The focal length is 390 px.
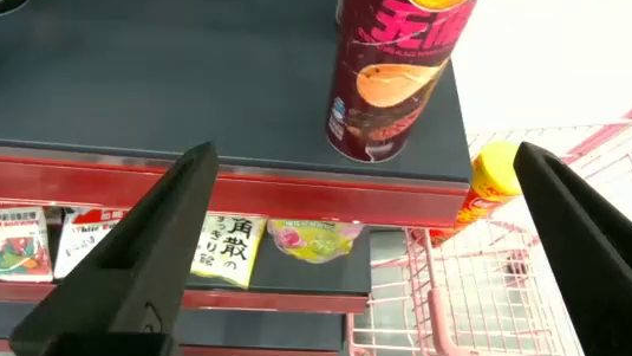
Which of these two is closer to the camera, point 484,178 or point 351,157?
point 351,157

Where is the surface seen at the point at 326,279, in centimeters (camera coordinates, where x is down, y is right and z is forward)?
(17.4, 1.9, 67.1)

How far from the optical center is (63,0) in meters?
0.361

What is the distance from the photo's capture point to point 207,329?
99.5cm

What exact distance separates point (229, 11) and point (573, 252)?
0.361 metres

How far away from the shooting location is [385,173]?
0.941 ft

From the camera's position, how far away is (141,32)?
0.348 meters

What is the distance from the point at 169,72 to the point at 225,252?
0.397 metres

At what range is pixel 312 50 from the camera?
0.349 m

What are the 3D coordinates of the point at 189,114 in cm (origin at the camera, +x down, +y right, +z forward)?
(-5.0, -9.7, 30.5)

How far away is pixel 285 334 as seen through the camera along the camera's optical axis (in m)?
0.999

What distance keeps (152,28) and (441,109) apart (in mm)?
263

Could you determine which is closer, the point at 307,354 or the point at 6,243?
the point at 6,243

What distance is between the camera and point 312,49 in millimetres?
350

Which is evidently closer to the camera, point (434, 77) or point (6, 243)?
point (434, 77)

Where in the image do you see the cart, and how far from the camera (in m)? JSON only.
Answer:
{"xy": [605, 136], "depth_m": 0.620}

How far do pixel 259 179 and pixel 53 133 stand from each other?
0.152 metres

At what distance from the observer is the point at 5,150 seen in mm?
280

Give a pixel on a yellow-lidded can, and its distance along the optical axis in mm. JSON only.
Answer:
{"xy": [490, 188], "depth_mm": 444}
